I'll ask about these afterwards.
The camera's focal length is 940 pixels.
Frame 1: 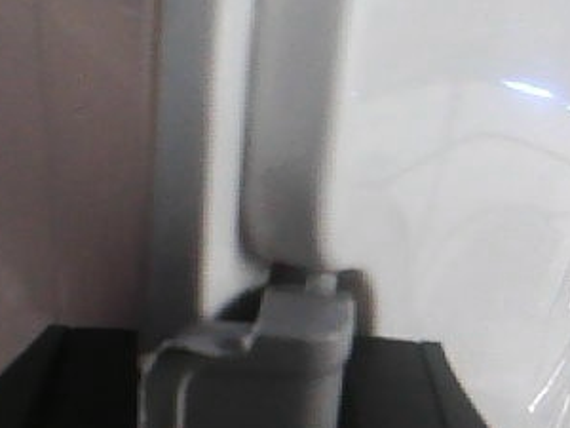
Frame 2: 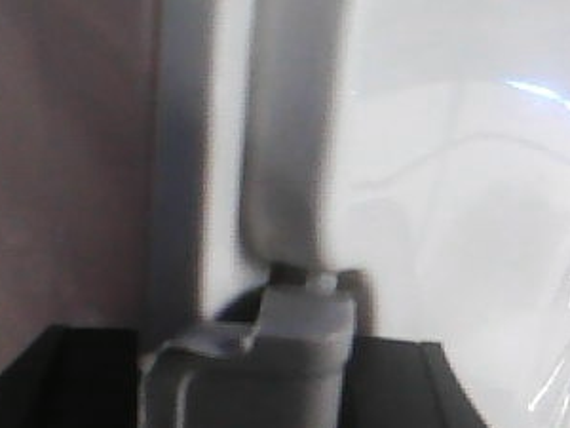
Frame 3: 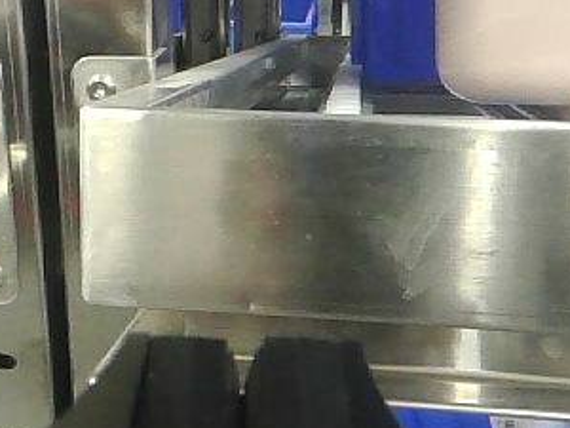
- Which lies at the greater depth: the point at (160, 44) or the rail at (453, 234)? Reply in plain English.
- Ranking the point at (160, 44) and the rail at (453, 234) by depth, the farther comes out as the point at (160, 44).
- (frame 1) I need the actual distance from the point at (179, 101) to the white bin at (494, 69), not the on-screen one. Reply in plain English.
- distance from the point at (179, 101) to the white bin at (494, 69) is roughly 53 mm
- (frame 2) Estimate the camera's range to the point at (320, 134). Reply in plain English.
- The image puts the point at (320, 134) at a depth of 111 mm.
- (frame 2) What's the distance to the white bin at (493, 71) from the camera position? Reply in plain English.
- The estimated depth of the white bin at (493, 71) from the camera is 145 mm.
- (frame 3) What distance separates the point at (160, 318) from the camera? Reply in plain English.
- From the lens, the point at (160, 318) is about 322 mm away.
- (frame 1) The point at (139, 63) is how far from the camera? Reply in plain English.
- The camera sees the point at (139, 63) at a depth of 105 mm.
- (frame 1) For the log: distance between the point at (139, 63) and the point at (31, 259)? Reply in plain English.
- Straight-line distance, the point at (139, 63) to the point at (31, 259): 39 mm.
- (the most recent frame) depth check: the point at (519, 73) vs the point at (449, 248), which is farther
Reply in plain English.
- In terms of distance to the camera, between the point at (519, 73) and the point at (449, 248) the larger belongs to the point at (519, 73).
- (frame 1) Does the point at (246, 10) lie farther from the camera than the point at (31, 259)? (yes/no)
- No
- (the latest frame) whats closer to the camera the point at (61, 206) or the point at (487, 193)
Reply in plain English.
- Between the point at (61, 206) and the point at (487, 193), the one more in the foreground is the point at (487, 193).
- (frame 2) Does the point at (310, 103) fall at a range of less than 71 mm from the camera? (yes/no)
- No
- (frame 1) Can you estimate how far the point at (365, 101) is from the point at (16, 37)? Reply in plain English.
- Going straight from the point at (16, 37) to the point at (365, 101) covers 46 mm.
